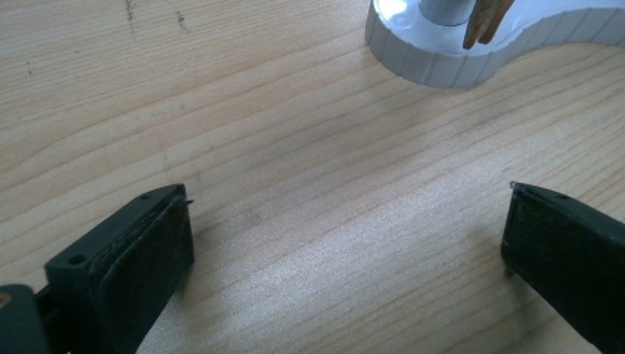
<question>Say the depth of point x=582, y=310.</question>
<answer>It's 6.4 centimeters away.</answer>
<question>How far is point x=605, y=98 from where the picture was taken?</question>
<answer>Approximately 12.0 centimeters.</answer>
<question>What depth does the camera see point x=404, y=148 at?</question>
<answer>11.0 centimeters, roughly.</answer>
